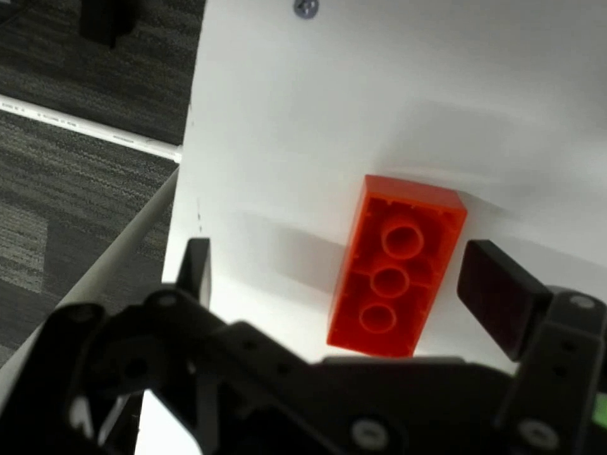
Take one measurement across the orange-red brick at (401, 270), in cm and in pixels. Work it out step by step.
Actual size ≈ 3.4 cm
Edges: (345, 256), (441, 281)
Apparent size = sqrt((441 - 345)^2 + (281 - 256)^2) = 99 px
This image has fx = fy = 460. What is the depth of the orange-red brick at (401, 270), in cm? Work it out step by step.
Depth = focal length * actual size / apparent size = 460 * 3.4 / 99 = 15.8 cm
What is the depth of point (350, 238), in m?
0.184
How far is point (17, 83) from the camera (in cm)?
102.4
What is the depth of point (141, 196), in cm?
108.4
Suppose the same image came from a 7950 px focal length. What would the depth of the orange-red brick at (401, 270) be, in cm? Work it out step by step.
Depth = focal length * actual size / apparent size = 7950 * 3.4 / 99 = 273.0 cm
